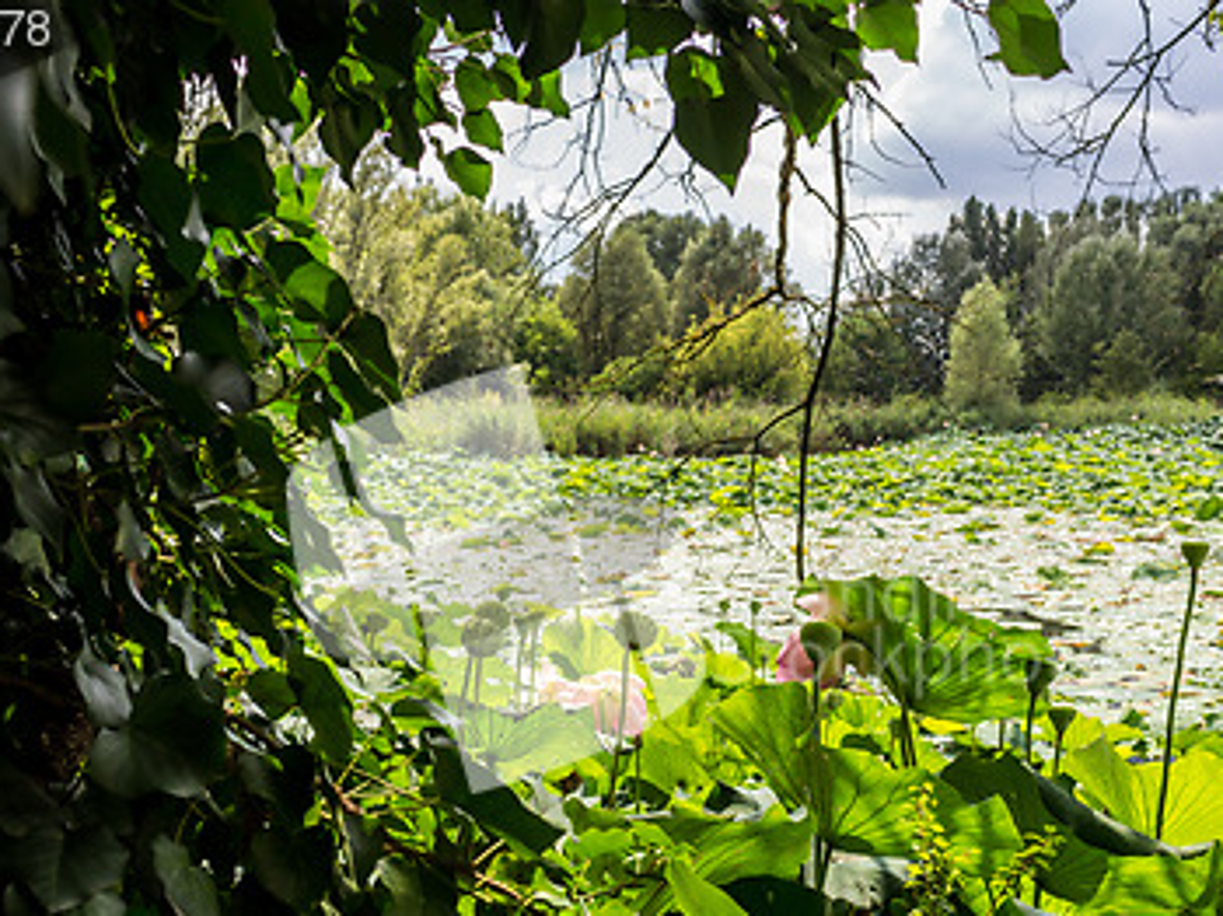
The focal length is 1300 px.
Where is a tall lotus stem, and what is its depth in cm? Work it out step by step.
Position in the image: (1179, 666)
Edge pixels: (1158, 837), (1196, 543)
Size in pixels = √((1196 - 1158)² + (837 - 543)²) = 296 px
Physical size ≈ 38.5 cm
Distance from the camera = focal length × physical size / size in pixels = 1300 × 38.5 / 296 = 169.1 cm
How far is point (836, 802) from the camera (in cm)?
154.3
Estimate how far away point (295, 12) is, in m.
1.045
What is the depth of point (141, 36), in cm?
104.2
